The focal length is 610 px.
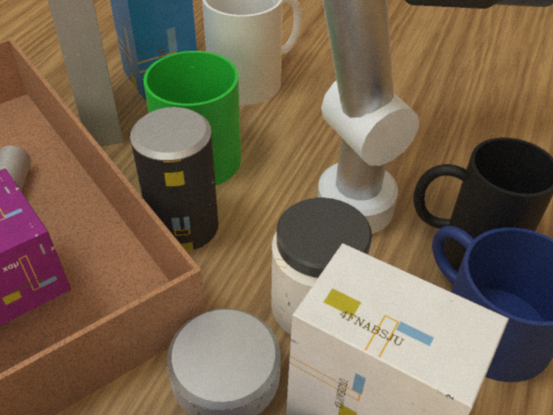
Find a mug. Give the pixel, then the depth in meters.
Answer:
[489,200], 0.486 meters

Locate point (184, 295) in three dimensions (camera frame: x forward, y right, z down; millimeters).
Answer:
(466, -70, 67)

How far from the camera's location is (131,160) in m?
0.65

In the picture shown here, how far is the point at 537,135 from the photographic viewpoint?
69.0 centimetres

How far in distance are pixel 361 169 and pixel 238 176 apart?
0.15 m

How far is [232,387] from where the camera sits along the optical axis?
0.44 metres

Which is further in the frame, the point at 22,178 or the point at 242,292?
the point at 22,178

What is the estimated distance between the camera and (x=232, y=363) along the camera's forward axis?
0.45 meters

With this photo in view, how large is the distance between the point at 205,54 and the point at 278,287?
0.26m

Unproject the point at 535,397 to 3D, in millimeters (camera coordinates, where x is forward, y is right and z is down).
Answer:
(475, 198, 145)

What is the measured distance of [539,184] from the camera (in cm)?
52.1

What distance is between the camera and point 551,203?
61.8cm

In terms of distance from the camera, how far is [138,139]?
489mm

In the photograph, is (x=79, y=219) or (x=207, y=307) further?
(x=79, y=219)

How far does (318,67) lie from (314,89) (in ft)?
0.16

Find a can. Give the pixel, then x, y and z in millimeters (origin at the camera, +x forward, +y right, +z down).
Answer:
(178,173), at (490, -79, -27)

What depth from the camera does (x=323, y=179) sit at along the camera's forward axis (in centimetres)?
58.6

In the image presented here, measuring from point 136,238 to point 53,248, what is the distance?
0.443ft
